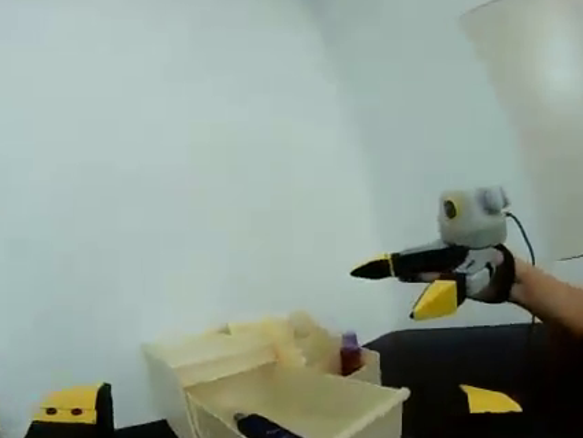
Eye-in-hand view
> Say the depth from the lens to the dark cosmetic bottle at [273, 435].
193 millimetres.
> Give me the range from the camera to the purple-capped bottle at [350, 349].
459 millimetres.
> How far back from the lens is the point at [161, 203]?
500 millimetres.
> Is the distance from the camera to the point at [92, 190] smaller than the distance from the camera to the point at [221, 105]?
Yes.
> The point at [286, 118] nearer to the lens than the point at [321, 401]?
No.
